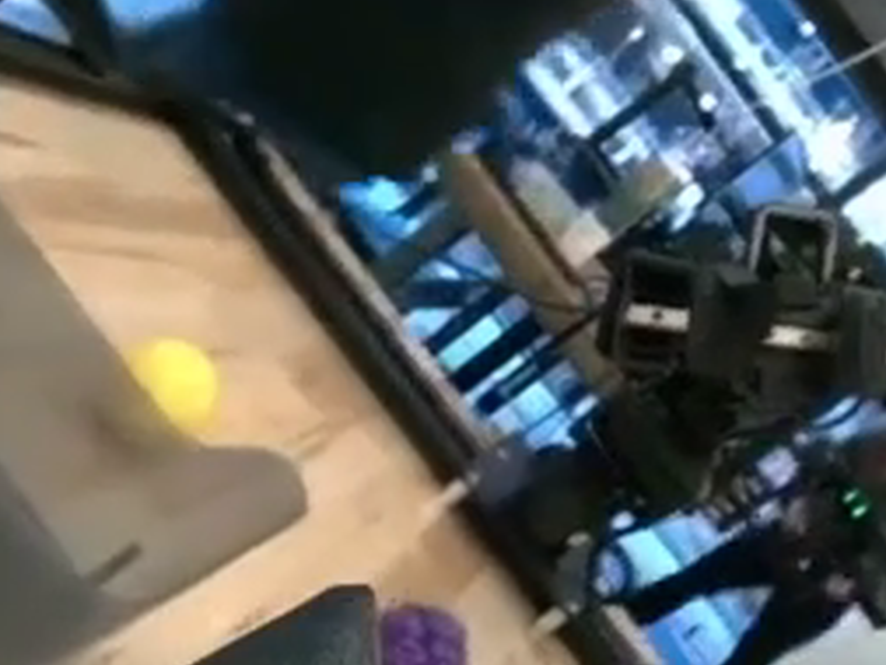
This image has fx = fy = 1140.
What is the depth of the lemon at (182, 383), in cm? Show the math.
Physical size ≈ 4.0 cm
Edges: (153, 340), (211, 424)
Size in pixels = √((211 − 153)² + (424 − 340)²) = 102 px
Depth = focal length × physical size / size in pixels = 1140 × 4.0 / 102 = 44.7 cm
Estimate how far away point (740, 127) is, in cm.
450.6
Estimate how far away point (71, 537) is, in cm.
37.5
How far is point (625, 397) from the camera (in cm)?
74.3
